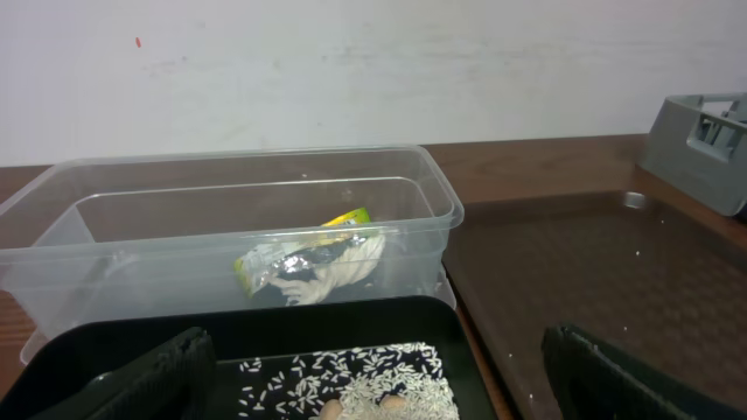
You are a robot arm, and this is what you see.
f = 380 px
Prompt: The distance from the gripper fingertips to the rice at (374, 379) is what?
Response: 0.182 metres.

